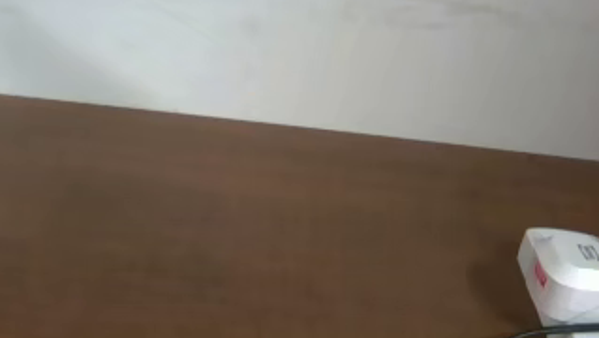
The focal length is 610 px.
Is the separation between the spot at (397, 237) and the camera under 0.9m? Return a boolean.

true

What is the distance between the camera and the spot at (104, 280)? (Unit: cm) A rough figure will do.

Around 38cm.

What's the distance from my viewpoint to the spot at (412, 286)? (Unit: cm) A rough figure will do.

Approximately 41cm.

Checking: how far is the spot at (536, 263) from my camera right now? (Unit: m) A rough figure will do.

That's 0.39m.

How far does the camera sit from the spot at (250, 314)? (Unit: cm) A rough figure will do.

I'd estimate 37cm.

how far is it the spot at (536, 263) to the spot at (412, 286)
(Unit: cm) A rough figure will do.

I'd say 8cm.

